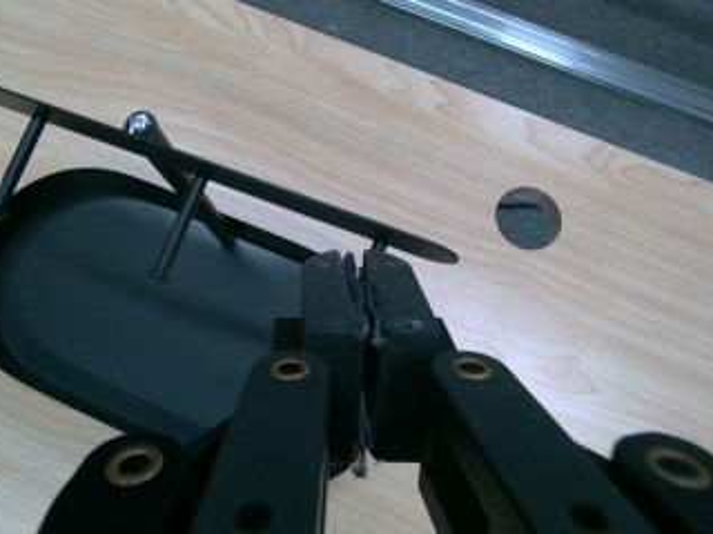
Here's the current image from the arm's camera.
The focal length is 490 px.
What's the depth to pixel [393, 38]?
Measured from the camera, pixel [393, 38] is 45.2 inches away.
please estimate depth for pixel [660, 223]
Pixel [660, 223] sits 15.0 inches from the camera.
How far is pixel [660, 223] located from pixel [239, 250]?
The 3D distance between pixel [660, 223] and pixel [239, 250] comes to 12.4 inches.
